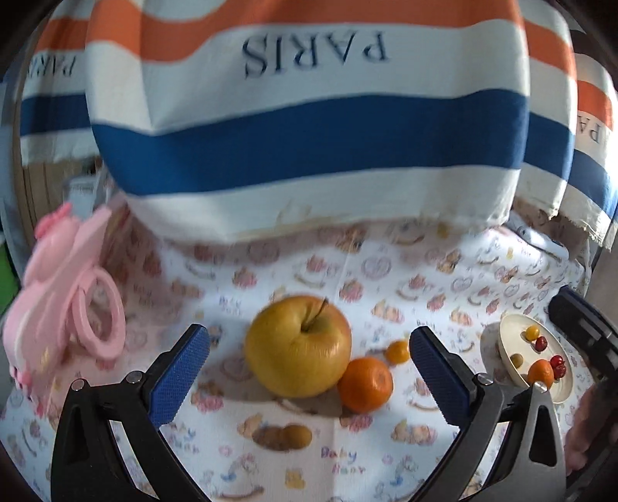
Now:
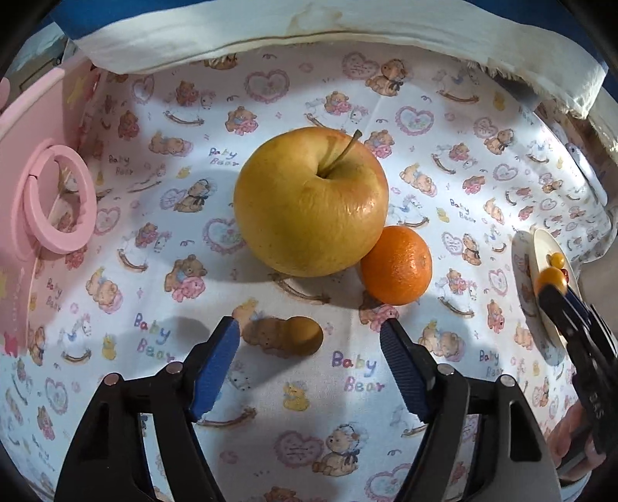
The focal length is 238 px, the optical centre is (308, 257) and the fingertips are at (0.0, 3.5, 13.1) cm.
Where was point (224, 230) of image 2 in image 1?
[236, 365]
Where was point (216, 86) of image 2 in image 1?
[225, 250]
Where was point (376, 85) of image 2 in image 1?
[343, 247]
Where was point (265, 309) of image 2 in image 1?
[268, 420]
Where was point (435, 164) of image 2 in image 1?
[399, 297]
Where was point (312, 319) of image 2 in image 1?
[304, 426]
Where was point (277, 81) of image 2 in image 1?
[270, 250]
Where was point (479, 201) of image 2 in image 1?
[444, 314]
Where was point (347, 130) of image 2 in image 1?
[325, 284]
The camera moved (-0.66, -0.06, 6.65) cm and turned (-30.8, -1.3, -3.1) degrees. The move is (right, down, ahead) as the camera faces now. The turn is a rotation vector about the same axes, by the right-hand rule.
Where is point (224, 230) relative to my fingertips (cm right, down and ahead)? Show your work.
Match in image 1: (236, 365)
Lens distortion: too large to triangulate
Depth by eye: about 16.5 cm
Right of the camera: about -6.1 cm
Down from the camera: about -2.0 cm
From the fingertips = (right, down, depth) - fingertips = (-6.1, -2.0, 16.5) - (0.0, 3.5, 13.1) = (-6.1, -5.5, 3.4) cm
Between the fingers? no
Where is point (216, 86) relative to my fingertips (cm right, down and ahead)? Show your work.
Match in image 1: (225, 250)
Lens distortion: too large to triangulate
Depth by eye: about 14.7 cm
Right of the camera: about -7.6 cm
Down from the camera: about -14.1 cm
From the fingertips = (right, down, depth) - fingertips = (-7.6, -14.1, 14.7) - (0.0, 3.5, 13.1) = (-7.6, -17.6, 1.6) cm
Between the fingers? no
